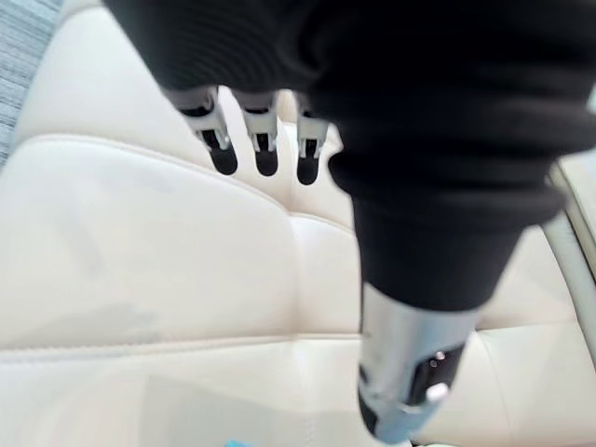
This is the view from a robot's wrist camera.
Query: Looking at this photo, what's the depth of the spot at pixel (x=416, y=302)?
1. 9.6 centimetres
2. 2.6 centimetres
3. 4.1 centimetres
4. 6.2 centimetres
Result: 4
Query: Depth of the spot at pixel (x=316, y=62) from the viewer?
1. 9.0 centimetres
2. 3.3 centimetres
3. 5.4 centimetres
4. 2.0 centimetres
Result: 3
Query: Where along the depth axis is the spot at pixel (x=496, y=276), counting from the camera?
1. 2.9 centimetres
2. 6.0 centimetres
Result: 2
